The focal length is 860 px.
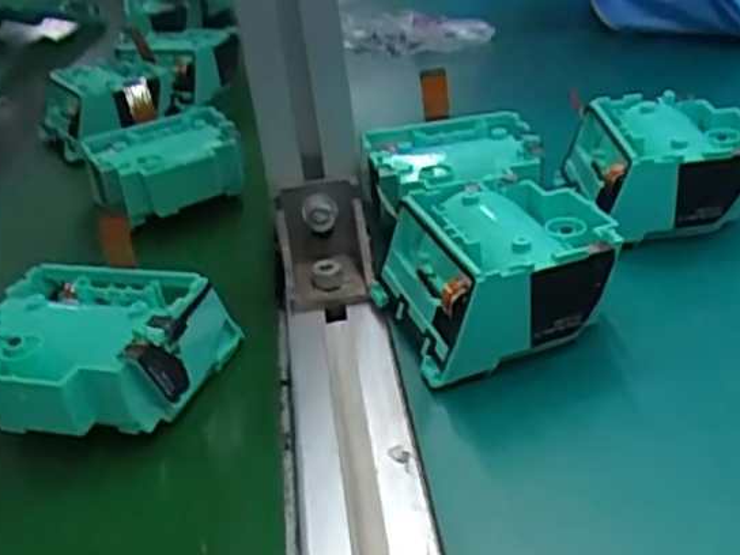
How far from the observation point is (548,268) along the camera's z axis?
28.4 cm

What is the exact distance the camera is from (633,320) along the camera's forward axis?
320mm

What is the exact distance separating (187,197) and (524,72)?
0.324 meters

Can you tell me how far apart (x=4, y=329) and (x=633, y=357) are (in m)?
0.222

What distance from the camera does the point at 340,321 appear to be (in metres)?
0.343

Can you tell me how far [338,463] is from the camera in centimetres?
27.1

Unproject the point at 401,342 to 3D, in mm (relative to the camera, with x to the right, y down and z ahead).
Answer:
(12, 24, 320)

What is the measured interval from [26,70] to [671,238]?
0.853 m

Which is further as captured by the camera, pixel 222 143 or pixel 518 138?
pixel 222 143

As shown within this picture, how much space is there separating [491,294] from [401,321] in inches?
2.02

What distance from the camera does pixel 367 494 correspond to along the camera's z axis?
0.258 m

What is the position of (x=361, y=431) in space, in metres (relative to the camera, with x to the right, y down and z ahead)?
(-0.003, 0.051, 0.283)

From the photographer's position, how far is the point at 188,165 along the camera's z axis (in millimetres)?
437

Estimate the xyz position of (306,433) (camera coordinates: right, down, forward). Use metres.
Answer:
(-0.021, 0.053, 0.291)

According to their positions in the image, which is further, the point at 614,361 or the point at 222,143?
the point at 222,143

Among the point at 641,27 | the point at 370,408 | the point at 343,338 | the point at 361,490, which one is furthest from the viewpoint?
the point at 641,27

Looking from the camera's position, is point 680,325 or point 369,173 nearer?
point 680,325

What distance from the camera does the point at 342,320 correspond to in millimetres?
344

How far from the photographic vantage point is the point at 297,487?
26.9cm

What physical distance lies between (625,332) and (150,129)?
282 mm

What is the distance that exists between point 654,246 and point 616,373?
85 mm

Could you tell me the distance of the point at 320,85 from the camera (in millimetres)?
363

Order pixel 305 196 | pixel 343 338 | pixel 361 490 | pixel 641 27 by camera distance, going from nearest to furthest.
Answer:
pixel 361 490, pixel 343 338, pixel 305 196, pixel 641 27
